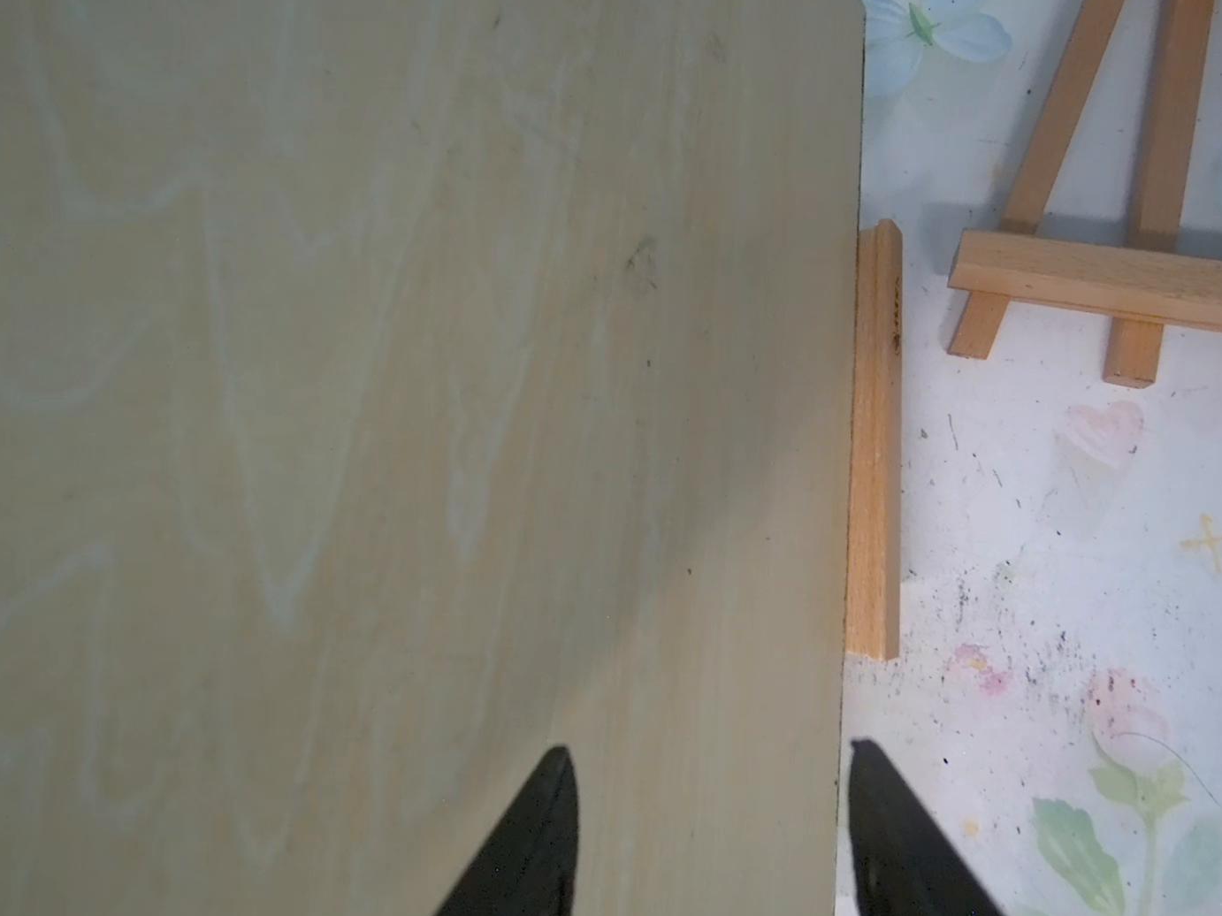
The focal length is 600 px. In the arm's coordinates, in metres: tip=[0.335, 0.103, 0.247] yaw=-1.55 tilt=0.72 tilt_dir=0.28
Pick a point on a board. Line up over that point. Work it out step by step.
Board: at (350, 198)
Going straight down, the gripper lands at: (780, 658)
Gap right in the picture ≈ -0.063 m
Gap up in the picture ≈ 0.091 m
Picture right, in the arm's axes = (cos(yaw), sin(yaw)) = (cos(-1.55), sin(-1.55)) = (0.021, -1.000)
Picture up, in the arm's axes = (-sin(yaw), cos(yaw)) = (1.000, 0.021)
Move = gap right × picture right + gap up × picture up = -0.063 × (0.021, -1.000) + 0.091 × (1.000, 0.021) = (0.090, 0.065) m
New position = tip + move = (0.335, 0.103) + (0.090, 0.065) = (0.425, 0.168) m
Length of the move = √(0.090² + 0.065²) = 0.111 m
Lined up already (within 0.02 m)? 0.111 ≥ 0.02, so no
